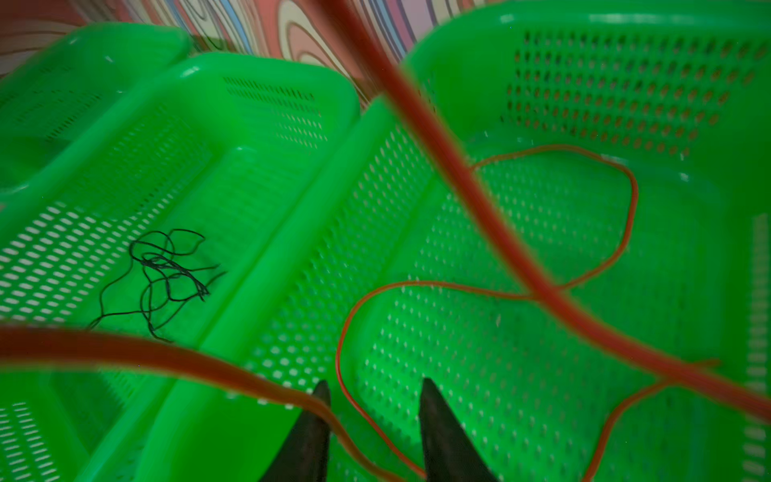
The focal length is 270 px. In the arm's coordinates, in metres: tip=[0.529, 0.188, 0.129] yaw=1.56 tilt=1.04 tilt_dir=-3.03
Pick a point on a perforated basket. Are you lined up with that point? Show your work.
Perforated basket: pixel (204, 156)
Spot straight below the gripper: (401, 405)
Error right in the image ≈ -0.224 m
Error up in the image ≈ 0.256 m
Image right, in the arm's axes = (cos(yaw), sin(yaw)) = (cos(1.56), sin(1.56)) = (0.011, 1.000)
Image up, in the arm's axes = (-sin(yaw), cos(yaw)) = (-1.000, 0.011)
Move = error right * image right + error up * image up = -0.224 * (0.011, 1.000) + 0.256 * (-1.000, 0.011) = (-0.258, -0.221) m
Goal = tip + move = (0.529, 0.188) + (-0.258, -0.221) = (0.271, -0.033) m
Distance to move = sqrt((-0.258)^2 + (-0.221)^2) = 0.340 m
Lined up (within 0.02 m)? 0.340 >= 0.02, so no
